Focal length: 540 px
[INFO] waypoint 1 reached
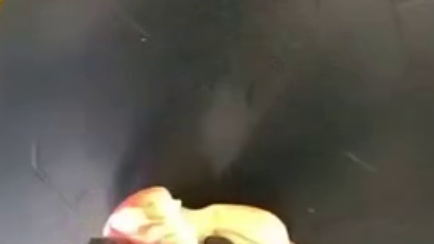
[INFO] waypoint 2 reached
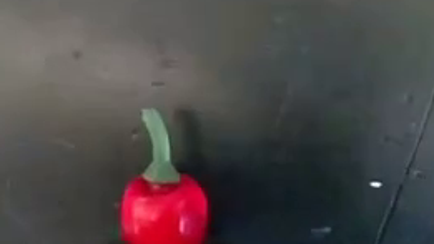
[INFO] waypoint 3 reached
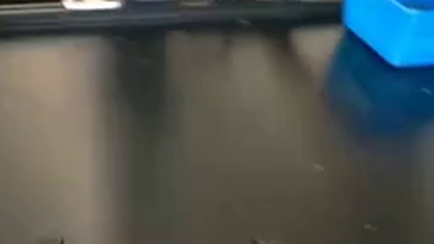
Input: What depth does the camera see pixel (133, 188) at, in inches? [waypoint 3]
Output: 13.3 inches
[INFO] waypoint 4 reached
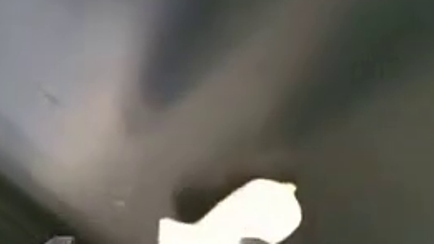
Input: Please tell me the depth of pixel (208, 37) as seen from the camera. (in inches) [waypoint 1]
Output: 3.7 inches
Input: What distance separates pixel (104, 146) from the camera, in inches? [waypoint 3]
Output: 14.5 inches
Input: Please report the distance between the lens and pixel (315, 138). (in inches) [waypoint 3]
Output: 16.3 inches
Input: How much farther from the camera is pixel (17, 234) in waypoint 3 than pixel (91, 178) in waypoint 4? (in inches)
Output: 6.6 inches
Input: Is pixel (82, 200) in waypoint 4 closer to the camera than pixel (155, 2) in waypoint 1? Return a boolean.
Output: false
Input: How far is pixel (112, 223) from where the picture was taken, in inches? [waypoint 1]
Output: 3.9 inches
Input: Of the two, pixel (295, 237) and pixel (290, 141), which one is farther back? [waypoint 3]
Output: pixel (290, 141)
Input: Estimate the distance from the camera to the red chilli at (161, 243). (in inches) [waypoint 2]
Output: 3.7 inches
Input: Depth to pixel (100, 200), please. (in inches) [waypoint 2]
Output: 4.1 inches
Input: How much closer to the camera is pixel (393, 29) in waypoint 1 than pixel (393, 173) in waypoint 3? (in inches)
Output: 11.8 inches
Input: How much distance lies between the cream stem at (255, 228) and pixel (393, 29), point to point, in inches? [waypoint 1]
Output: 1.6 inches
